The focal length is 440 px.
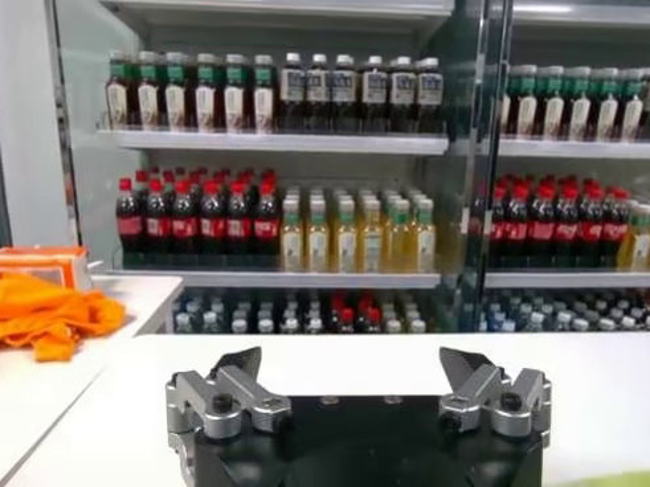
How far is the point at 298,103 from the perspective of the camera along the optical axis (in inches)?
43.54

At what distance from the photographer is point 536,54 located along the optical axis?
1.337 meters

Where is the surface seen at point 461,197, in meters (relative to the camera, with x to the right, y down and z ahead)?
(0.330, -0.110, 1.059)

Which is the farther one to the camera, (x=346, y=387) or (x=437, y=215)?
(x=437, y=215)

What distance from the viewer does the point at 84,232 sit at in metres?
1.116

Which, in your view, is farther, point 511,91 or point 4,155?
point 4,155

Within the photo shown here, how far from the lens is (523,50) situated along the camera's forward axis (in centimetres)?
132.9

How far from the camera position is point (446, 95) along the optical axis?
113.4 centimetres

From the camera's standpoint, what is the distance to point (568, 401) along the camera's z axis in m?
0.507

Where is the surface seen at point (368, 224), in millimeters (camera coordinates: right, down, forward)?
(115, -50, 1159)

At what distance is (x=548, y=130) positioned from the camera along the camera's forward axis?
1.163m

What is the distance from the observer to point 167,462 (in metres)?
0.398

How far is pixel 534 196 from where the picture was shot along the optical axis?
47.20 inches

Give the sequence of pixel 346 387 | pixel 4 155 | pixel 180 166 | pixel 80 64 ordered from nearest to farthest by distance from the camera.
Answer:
pixel 346 387
pixel 80 64
pixel 180 166
pixel 4 155

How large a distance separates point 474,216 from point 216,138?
0.652m

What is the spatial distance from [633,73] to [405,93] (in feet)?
2.007

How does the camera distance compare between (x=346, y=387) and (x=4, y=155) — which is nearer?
(x=346, y=387)

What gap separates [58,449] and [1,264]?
454 millimetres

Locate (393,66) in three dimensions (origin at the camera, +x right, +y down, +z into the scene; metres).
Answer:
(0.174, -0.446, 1.108)

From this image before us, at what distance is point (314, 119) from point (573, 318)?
0.949 meters

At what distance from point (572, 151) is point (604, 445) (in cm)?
90.4

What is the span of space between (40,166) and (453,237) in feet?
4.887

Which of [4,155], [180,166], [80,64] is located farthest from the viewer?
[4,155]
